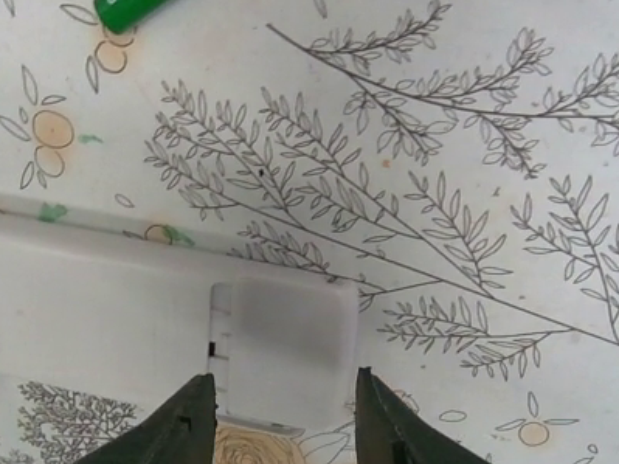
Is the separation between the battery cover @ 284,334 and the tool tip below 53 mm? yes
